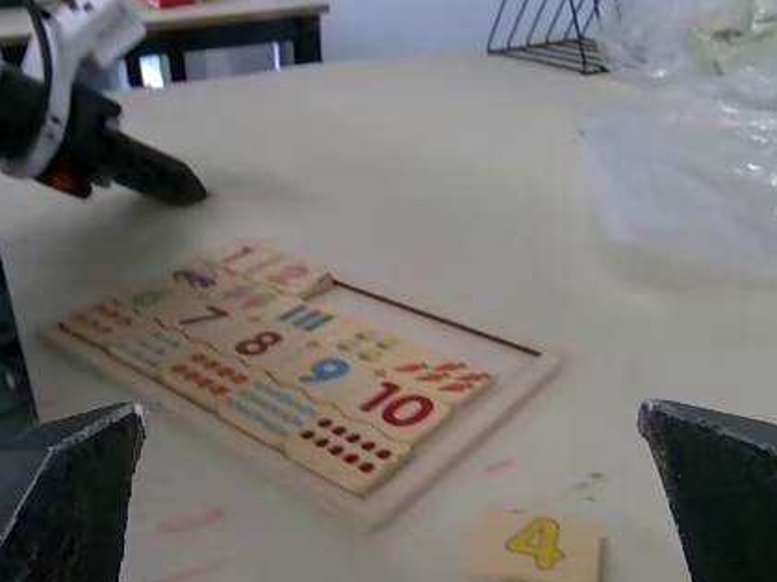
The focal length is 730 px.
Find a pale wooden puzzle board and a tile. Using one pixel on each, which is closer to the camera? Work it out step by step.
Pale wooden puzzle board: pixel (520, 366), depth ≈ 29.2 cm
Tile: pixel (523, 549), depth ≈ 20.6 cm
Comparison: 20.6 < 29.2
Answer: tile
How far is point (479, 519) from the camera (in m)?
0.220
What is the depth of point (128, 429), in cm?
9.6
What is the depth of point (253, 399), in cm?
27.5
